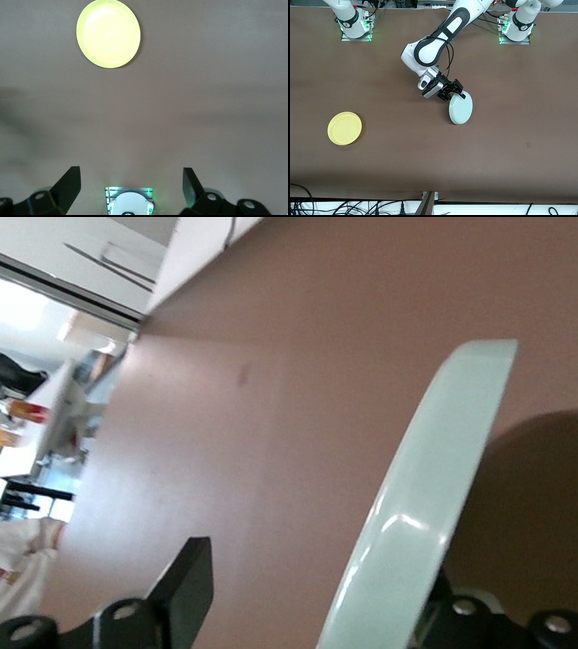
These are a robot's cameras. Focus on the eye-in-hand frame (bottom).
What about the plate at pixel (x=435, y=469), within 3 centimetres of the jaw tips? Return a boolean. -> False
